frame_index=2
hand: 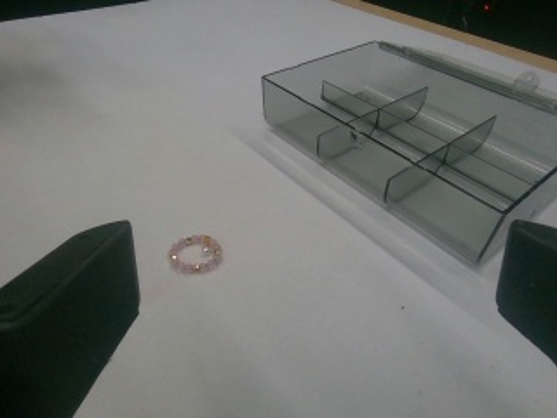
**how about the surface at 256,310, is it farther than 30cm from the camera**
No.

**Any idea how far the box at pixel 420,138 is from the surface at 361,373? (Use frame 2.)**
19.2cm.

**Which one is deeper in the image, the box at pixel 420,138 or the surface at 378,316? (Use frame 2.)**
The box at pixel 420,138.

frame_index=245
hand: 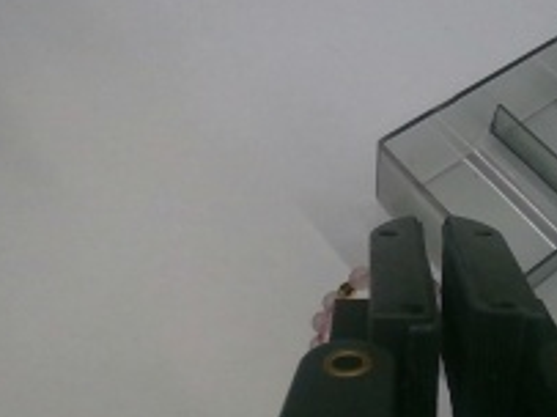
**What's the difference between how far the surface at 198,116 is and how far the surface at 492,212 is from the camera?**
4.0cm.

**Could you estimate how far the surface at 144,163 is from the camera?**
25.5cm.

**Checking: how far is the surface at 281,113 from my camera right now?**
26.5cm.

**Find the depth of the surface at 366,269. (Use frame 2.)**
20.0cm.

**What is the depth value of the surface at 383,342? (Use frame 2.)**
16.9cm.

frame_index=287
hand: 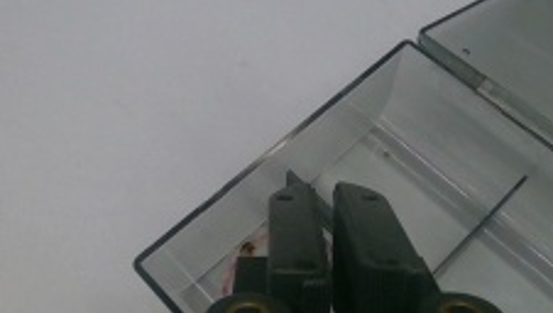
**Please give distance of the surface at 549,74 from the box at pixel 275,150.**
14.8cm.

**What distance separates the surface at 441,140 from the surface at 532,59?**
6.8cm.

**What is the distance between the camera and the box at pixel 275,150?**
16.8cm.

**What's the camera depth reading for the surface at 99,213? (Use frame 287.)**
20.7cm.

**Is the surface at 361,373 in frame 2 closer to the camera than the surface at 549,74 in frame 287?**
Yes.

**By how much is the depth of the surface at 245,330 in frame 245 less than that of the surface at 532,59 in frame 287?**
3.5cm.

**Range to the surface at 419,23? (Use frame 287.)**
26.0cm.

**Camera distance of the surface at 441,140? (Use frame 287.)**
22.0cm.

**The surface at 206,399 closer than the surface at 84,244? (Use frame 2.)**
No.

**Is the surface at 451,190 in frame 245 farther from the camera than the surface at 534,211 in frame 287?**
Yes.

